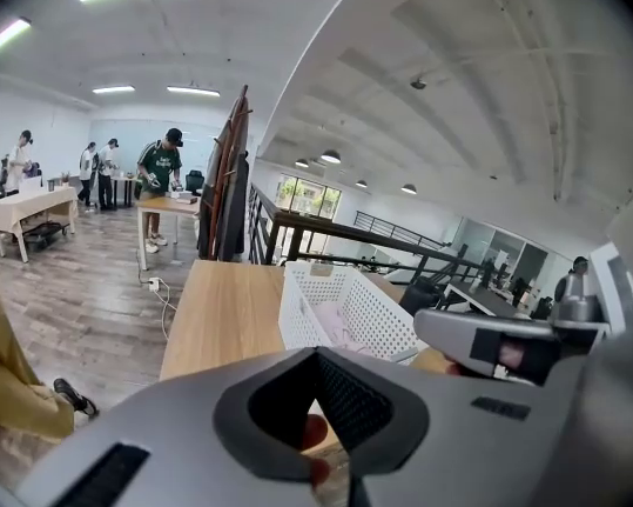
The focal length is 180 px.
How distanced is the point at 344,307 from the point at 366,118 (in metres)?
5.282

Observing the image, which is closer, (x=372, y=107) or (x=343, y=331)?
(x=343, y=331)

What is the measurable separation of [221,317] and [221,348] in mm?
123

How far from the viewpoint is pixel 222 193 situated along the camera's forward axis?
3.366 feet

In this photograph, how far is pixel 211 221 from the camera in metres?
1.044

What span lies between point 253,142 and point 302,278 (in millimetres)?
5388

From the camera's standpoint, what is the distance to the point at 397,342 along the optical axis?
39.4cm

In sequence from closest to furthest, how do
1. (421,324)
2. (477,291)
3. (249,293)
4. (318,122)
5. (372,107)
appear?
(421,324), (249,293), (477,291), (372,107), (318,122)

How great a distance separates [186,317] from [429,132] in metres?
5.700

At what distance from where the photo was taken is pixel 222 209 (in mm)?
1075

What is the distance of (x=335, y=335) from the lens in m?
0.426

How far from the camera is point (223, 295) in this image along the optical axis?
57.9 centimetres

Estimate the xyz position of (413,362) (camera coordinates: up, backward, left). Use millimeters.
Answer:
(-374, -504, -339)

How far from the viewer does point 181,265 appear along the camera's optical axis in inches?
78.80

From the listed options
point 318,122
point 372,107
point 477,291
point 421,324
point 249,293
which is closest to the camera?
point 421,324

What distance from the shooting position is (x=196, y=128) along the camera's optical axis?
3552 millimetres

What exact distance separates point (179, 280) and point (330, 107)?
5073 mm

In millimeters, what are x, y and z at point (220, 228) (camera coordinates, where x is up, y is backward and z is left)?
(171, -1101, 647)

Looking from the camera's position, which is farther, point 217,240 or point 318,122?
point 318,122

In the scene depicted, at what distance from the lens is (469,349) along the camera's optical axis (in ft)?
0.281

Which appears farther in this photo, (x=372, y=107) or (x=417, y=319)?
(x=372, y=107)

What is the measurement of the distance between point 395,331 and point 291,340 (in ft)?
0.867

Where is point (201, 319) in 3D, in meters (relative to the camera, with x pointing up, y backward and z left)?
(-0.190, -0.444, 0.338)
